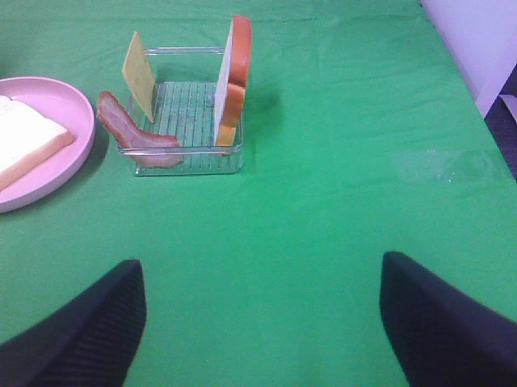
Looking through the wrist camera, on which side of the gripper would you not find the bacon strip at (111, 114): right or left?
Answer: right
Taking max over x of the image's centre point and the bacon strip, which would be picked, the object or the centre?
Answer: the centre
